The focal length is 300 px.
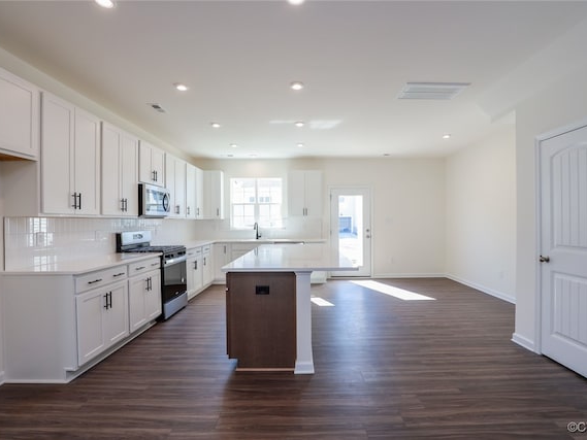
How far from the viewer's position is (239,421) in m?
1.91

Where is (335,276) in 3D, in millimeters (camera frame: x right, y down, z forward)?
(934, 1246, 6455)

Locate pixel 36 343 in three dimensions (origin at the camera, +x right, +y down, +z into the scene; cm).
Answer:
(-206, 99, 244)

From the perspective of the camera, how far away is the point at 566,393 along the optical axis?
214 centimetres

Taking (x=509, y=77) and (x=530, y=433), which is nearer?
(x=530, y=433)

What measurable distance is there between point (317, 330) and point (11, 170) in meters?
3.20

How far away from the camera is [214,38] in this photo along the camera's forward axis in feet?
7.27

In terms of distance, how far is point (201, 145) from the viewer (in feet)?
17.7

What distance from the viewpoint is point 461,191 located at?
585 cm

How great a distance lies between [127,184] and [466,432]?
12.9ft

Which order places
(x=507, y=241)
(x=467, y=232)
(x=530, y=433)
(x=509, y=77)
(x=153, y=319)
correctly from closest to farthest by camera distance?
1. (x=530, y=433)
2. (x=509, y=77)
3. (x=153, y=319)
4. (x=507, y=241)
5. (x=467, y=232)

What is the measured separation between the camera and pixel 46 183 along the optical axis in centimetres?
248

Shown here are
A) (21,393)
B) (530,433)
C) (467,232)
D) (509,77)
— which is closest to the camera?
(530,433)

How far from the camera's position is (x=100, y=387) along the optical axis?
7.69 feet

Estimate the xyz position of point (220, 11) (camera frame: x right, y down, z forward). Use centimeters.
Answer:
(-48, -136, 195)

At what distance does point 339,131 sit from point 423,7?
2.59m

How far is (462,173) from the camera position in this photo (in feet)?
19.0

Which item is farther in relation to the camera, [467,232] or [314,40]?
[467,232]

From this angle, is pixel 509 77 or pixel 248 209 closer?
pixel 509 77

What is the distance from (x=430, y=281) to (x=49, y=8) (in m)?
6.55

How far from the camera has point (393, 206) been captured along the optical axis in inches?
256

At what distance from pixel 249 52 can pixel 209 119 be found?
1732 mm

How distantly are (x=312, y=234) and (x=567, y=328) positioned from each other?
4.53 metres
